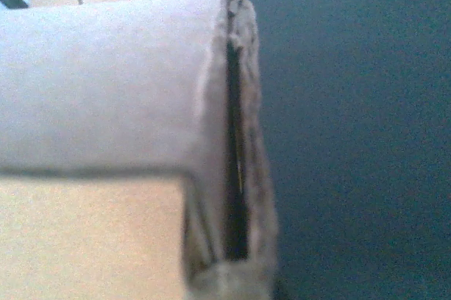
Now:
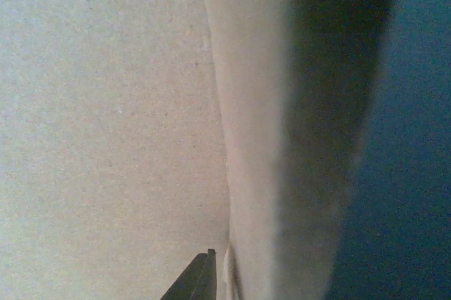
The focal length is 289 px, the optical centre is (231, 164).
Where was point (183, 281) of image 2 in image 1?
on the gripper
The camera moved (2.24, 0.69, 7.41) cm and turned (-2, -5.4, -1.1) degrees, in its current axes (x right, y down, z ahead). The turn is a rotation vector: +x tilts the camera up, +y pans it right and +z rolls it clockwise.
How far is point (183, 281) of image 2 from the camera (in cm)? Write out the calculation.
Match in image 1: it moves with the camera, so can't triangulate
Estimated depth ≈ 7.0 cm
